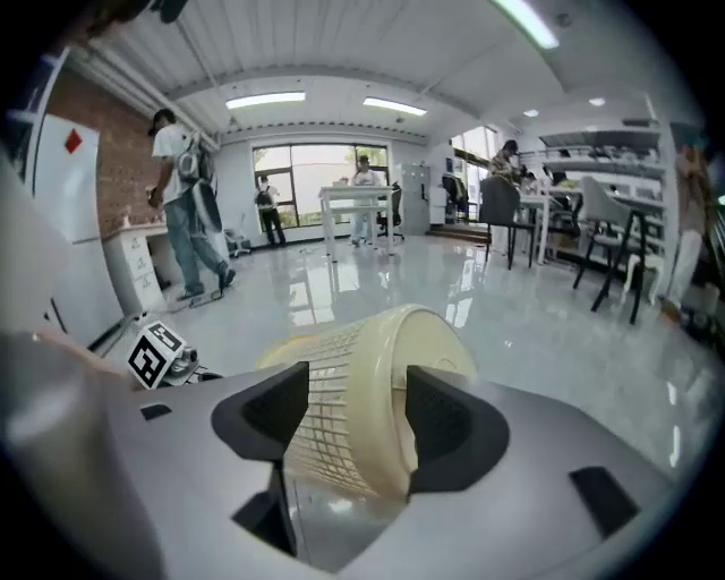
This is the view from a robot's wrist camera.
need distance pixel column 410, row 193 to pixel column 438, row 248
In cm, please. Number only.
241
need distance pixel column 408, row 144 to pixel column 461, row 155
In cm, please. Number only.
226
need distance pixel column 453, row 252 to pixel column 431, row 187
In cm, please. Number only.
296
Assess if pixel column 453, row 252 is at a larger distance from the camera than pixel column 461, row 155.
nope
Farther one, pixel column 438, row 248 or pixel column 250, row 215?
pixel column 250, row 215
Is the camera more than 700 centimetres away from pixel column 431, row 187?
nope
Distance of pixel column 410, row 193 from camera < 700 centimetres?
yep
